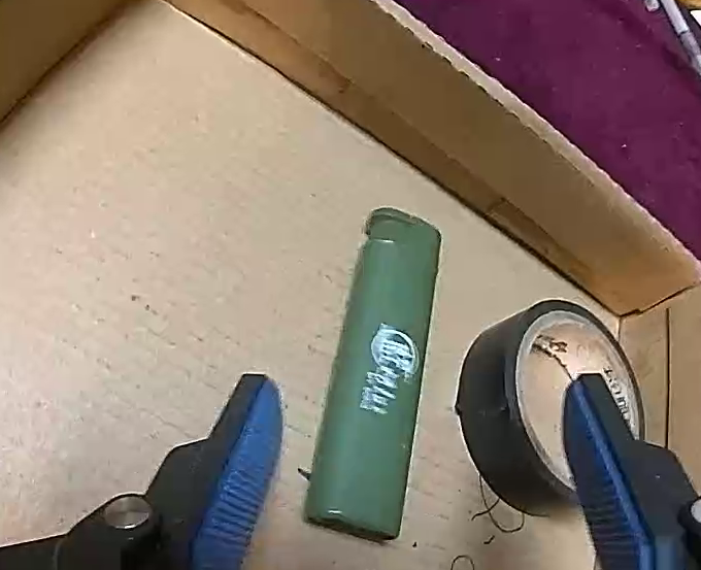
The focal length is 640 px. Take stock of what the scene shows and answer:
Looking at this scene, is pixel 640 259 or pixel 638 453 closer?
pixel 638 453

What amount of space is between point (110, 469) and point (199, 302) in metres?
0.04

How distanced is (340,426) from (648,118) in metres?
0.25

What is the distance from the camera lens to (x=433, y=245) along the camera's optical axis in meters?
0.16

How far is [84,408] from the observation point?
0.366 ft

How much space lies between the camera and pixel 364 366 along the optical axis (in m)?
0.13

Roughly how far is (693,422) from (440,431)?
0.08 m

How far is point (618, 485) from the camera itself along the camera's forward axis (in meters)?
0.08

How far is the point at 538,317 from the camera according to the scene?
15.6 cm

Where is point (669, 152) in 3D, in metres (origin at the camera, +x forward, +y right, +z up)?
(0.288, 0.162, 0.066)

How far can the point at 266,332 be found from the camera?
138mm

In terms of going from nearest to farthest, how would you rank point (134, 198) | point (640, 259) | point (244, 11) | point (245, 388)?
1. point (245, 388)
2. point (134, 198)
3. point (244, 11)
4. point (640, 259)

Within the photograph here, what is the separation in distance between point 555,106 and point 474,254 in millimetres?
103

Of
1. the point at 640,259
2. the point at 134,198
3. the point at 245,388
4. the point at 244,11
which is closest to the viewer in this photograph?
the point at 245,388

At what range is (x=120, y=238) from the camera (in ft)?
0.42

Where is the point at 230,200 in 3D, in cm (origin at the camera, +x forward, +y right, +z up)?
(14.6, -2.8, 1.9)

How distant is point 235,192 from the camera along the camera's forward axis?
5.80 inches

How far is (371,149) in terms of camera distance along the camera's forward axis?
175 millimetres

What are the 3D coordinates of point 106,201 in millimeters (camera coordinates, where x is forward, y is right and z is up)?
(130, -54, 17)

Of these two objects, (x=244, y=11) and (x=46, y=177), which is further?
(x=244, y=11)

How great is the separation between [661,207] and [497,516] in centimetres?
17.7

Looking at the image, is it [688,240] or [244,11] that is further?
[688,240]

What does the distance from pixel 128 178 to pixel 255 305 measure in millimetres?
40
